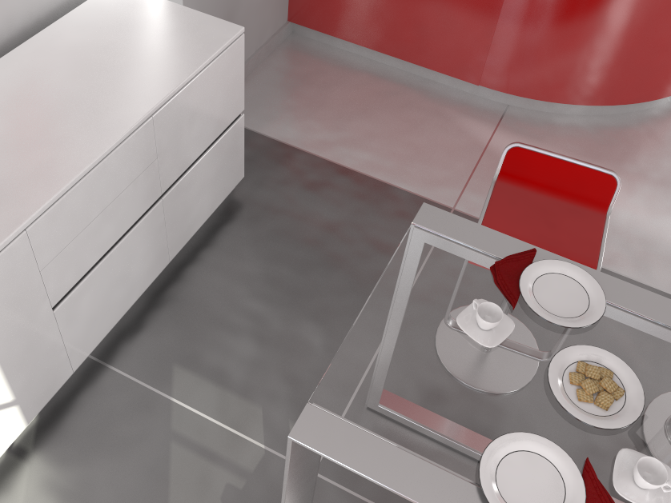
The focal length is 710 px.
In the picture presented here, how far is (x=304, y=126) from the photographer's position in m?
3.71

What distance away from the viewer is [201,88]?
2.57 meters

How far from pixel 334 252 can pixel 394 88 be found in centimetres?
130

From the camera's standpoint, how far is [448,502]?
1.42 m

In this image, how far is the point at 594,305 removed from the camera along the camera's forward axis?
5.84ft

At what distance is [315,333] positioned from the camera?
9.39ft

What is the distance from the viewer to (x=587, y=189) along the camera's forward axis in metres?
2.40

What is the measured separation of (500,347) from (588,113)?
2.73 meters

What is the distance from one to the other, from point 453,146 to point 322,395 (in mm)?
2417

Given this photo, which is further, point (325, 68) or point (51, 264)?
point (325, 68)

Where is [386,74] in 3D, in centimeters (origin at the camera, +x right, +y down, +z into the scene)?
(29, -102, 409)

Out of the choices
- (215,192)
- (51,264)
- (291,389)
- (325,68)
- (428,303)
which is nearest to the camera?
(428,303)

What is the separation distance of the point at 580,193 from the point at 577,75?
159 cm

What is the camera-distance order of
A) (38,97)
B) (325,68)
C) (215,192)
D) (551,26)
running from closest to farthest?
1. (38,97)
2. (215,192)
3. (551,26)
4. (325,68)

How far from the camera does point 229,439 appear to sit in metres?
2.53

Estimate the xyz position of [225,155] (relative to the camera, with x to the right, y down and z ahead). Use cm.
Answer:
(-47, -41, 300)

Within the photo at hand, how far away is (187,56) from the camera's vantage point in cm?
253

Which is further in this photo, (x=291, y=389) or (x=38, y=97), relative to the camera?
(x=291, y=389)

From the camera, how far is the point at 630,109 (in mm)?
4048

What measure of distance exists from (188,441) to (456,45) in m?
2.51

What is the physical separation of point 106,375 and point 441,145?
205 centimetres

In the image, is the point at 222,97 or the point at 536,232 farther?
the point at 222,97

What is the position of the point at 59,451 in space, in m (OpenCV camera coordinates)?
(-0.95, 0.69, 2.44)
